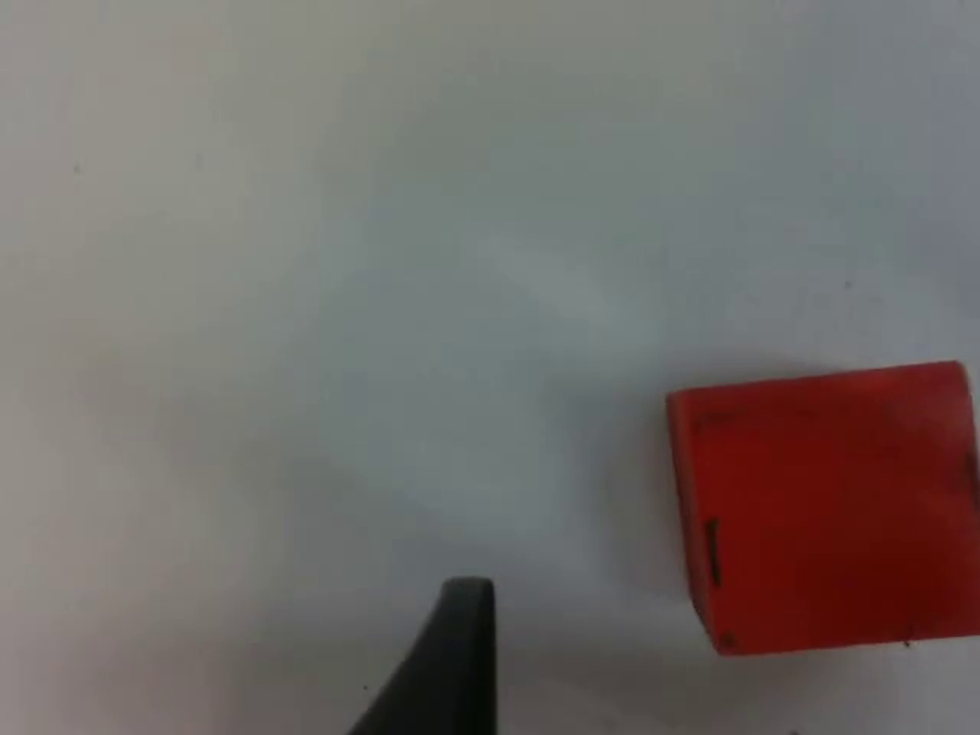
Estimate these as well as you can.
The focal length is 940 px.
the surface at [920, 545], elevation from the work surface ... 0.050 meters
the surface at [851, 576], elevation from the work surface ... 0.050 meters
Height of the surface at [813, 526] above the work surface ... 0.050 meters
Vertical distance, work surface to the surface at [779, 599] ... 0.050 meters
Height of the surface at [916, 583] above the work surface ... 0.050 meters
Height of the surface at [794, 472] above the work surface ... 0.050 meters
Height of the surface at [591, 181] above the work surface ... 0.000 meters
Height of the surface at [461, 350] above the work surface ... 0.000 meters
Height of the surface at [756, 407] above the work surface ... 0.049 meters
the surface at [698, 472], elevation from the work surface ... 0.049 meters
